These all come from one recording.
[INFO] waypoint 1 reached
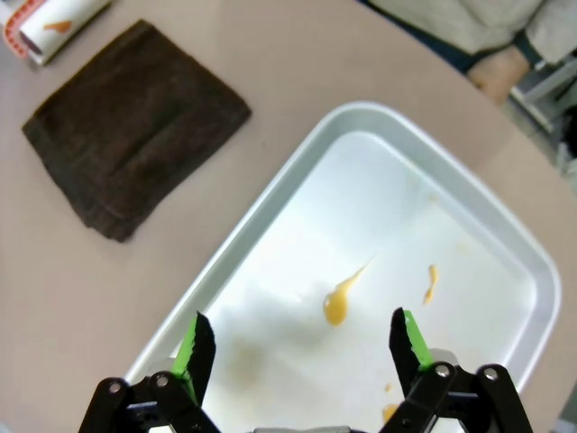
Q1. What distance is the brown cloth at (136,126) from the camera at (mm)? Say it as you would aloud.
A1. two hundred forty millimetres

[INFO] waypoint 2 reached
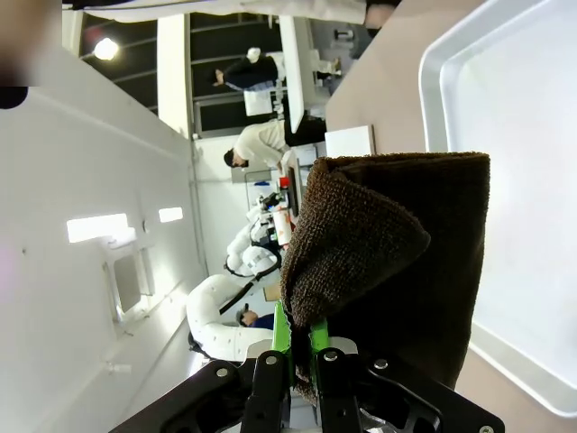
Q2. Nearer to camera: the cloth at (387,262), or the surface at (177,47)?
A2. the cloth at (387,262)

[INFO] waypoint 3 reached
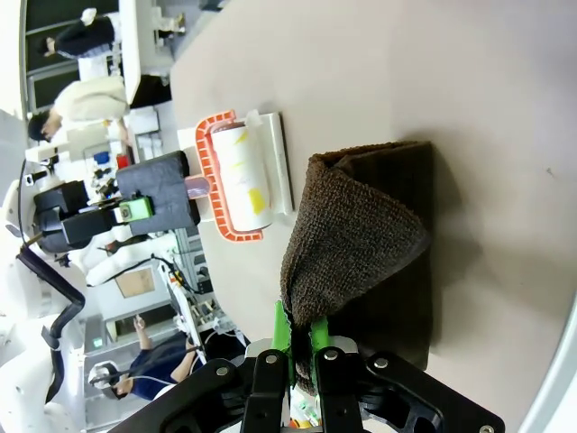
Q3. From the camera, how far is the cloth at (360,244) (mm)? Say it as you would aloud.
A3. one hundred twenty-five millimetres

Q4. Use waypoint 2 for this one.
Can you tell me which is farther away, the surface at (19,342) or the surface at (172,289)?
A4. the surface at (172,289)

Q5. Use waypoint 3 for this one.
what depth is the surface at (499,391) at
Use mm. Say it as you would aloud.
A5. one hundred seventy-two millimetres

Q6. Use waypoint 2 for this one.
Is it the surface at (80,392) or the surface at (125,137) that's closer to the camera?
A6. the surface at (80,392)

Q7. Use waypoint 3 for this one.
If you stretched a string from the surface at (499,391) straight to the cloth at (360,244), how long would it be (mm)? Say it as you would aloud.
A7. one hundred sixty-four millimetres

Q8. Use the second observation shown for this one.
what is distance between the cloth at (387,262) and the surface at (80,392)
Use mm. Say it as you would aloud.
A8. two thousand five hundred twenty-seven millimetres

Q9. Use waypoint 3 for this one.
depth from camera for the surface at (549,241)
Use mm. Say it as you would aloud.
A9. one hundred thirty-one millimetres

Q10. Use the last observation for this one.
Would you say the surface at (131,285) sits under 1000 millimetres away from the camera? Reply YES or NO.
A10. NO

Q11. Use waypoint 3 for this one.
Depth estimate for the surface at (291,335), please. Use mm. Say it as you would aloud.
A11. one hundred twenty-eight millimetres

